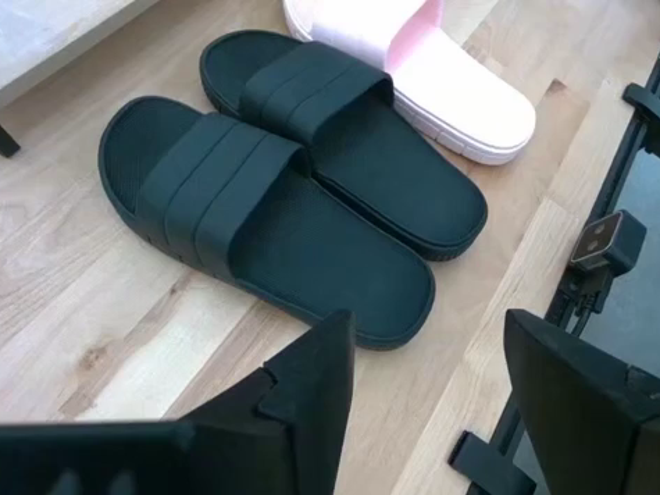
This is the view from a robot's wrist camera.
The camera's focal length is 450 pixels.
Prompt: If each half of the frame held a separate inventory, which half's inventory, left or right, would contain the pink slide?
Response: Right

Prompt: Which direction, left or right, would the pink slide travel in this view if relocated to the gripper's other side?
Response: Left

